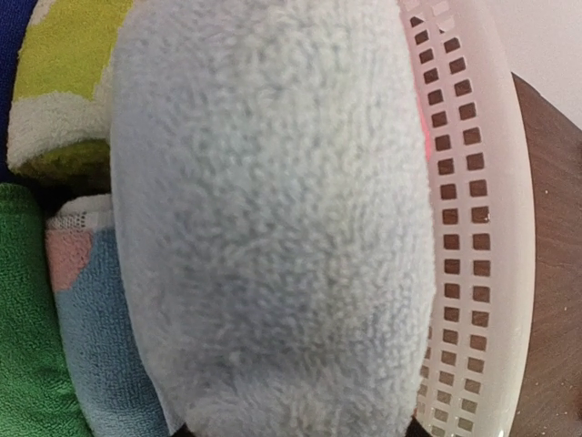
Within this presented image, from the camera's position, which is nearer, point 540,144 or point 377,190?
point 377,190

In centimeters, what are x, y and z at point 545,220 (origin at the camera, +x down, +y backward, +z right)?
(-0.8, -28.2, 29.2)

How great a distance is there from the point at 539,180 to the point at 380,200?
0.354 m

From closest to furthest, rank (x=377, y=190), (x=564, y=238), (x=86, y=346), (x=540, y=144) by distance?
(x=377, y=190) → (x=86, y=346) → (x=540, y=144) → (x=564, y=238)

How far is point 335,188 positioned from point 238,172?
0.052 feet

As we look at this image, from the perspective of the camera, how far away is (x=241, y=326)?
0.171 feet

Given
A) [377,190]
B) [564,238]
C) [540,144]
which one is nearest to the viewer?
[377,190]

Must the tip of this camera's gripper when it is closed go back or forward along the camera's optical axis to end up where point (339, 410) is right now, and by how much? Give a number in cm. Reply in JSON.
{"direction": "back", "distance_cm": 4.1}

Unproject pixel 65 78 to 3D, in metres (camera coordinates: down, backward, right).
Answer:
(-0.046, -0.068, -0.072)

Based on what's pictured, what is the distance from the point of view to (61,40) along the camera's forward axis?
0.066 metres

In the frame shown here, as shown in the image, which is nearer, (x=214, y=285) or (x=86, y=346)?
(x=214, y=285)

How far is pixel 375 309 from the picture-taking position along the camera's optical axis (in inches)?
2.07

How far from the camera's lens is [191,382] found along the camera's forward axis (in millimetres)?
54

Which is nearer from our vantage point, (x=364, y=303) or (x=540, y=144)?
(x=364, y=303)

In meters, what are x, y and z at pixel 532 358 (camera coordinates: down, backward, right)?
(0.161, -0.279, 0.288)

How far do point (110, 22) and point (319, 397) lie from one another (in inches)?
4.78

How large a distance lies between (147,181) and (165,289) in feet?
0.066

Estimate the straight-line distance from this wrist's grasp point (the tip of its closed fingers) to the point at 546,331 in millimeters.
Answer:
385

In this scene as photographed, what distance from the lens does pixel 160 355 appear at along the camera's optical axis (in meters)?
0.055

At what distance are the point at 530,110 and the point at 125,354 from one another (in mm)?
430

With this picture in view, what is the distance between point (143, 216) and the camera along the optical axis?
5.2 cm

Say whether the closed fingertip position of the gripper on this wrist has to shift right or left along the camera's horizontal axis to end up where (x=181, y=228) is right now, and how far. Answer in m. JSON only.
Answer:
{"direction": "left", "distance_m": 0.021}

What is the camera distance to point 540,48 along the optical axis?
0.877ft

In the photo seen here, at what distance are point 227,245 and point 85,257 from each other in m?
0.057

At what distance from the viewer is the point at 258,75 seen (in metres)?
0.044

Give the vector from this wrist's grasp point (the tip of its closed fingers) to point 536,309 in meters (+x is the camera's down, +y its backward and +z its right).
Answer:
(0.042, -0.182, 0.276)

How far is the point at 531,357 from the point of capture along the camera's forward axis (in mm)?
277
